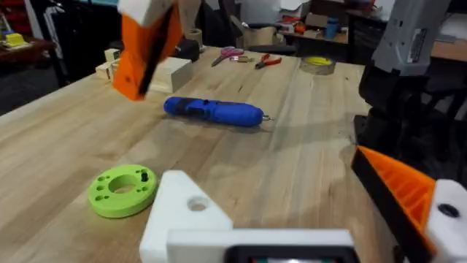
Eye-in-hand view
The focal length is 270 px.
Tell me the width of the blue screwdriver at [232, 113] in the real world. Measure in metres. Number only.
0.042

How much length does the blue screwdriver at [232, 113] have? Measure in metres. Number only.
0.227

